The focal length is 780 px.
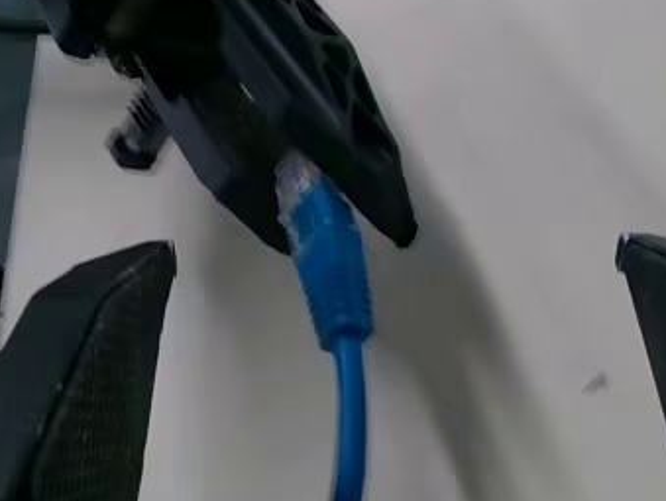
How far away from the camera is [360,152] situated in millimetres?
140

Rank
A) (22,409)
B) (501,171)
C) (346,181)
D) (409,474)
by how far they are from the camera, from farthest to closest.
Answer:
(501,171) > (409,474) > (346,181) > (22,409)

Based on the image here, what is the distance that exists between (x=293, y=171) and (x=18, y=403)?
93 mm

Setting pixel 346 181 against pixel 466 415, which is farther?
pixel 466 415

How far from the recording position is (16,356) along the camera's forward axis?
6.9cm

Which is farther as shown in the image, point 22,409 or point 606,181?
point 606,181

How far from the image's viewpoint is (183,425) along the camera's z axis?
20.3cm

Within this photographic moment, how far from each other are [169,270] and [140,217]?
150 millimetres

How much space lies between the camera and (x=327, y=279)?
0.439ft

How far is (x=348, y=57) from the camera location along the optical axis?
0.15 metres

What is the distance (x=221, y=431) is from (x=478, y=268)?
0.08 metres

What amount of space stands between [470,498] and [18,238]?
6.91 inches

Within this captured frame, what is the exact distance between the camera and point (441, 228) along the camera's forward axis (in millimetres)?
221

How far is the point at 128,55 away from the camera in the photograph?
170 mm

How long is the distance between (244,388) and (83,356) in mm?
139

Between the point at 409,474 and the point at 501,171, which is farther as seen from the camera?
the point at 501,171

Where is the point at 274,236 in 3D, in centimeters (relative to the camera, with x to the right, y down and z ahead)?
(-1.3, -0.3, 17.0)

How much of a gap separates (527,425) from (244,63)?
10.5cm

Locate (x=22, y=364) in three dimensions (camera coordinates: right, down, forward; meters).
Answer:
(-0.027, 0.010, 0.068)

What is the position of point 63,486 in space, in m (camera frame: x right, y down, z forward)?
(-0.022, 0.019, 0.064)

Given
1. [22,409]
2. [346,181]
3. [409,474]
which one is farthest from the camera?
[409,474]

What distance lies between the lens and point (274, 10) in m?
0.15

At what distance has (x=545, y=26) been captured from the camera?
255 mm
